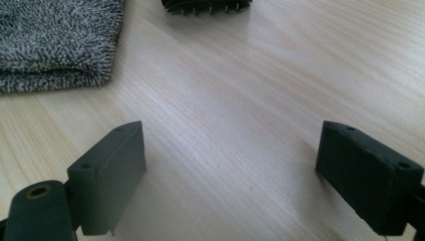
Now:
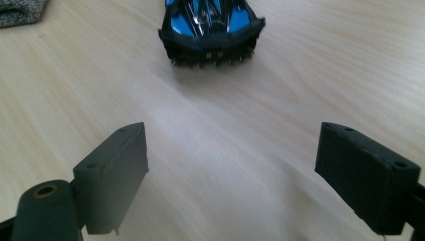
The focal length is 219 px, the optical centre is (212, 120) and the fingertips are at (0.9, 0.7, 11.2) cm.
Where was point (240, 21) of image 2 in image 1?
out of view
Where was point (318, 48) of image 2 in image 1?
[318, 1]
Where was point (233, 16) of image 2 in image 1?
out of view
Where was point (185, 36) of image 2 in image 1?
out of view
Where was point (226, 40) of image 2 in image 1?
out of view
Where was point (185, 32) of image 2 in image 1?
out of view
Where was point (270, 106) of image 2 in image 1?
[267, 52]
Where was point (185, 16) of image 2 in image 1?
out of view
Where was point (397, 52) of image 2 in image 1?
[400, 7]
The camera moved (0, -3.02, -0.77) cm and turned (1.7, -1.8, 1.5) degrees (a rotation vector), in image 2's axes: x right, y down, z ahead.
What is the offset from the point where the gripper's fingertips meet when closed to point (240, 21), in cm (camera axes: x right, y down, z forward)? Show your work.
In image 1: out of view, so can't triangulate
Depth ≈ 15.2 cm
Right of the camera = (x − centre x) × depth / focal length = (240 − 212) × 15.2 / 219 = 1.9 cm
Down from the camera = (y − centre y) × depth / focal length = (21 − 120) × 15.2 / 219 = -6.9 cm
From the fingertips = (right, down, depth) − fingertips = (1.9, -6.9, 15.2) − (0.9, 0.7, 11.2) = (1.0, -7.6, 4.0) cm
If I closed now, would that point be between the fingertips? no
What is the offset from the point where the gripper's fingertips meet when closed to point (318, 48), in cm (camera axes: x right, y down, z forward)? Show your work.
In image 1: (318, 1)
Lens distortion: small
Corrected for the turn = (318, 1) rotated by (-1.7, 1.8, -1.5) degrees = (322, 5)
Parallax in y = 5 − 48 = -43 px
Pixels from centre = 5 − 120 = -115 px
Depth = (focal length × move down − pixels from centre × move ahead) / parallax = (219 × (-3.02) − (-115) × (-0.77)) / (-43) = (-661.38 − 88.55) / (-43) = -749.93 / (-43) = 17.4 cm
Right of the camera = (x − centre x) × depth / focal length = (318 − 212) × 17.4 / 219 = 8.4 cm
Down from the camera = (y − centre y) × depth / focal length = (48 − 120) × 17.4 / 219 = -5.7 cm
From the fingertips = (right, down, depth) − fingertips = (8.4, -5.7, 17.4) − (0.9, 0.7, 11.2) = (7.5, -6.4, 6.2) cm
If I closed now, would that point be between the fingertips? no
